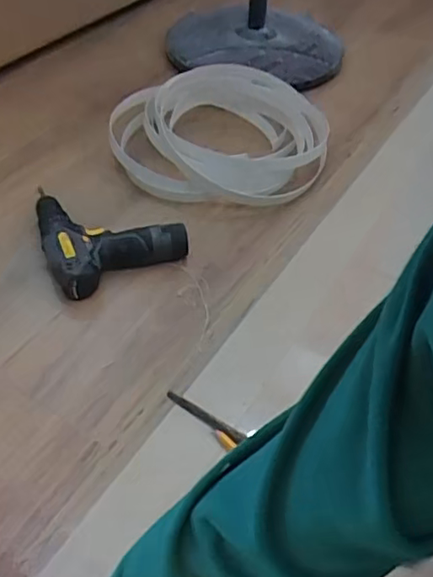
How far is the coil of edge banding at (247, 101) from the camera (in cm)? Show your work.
Endpoints: (108, 128), (328, 139)
True size ~ 37.7 cm
Apparent size = sqrt((328 - 108)**2 + (139 - 128)**2) = 220 px
Focal length ~ 590 px
Depth = focal length * true size / apparent size = 590 * 37.7 / 220 = 101.1 cm
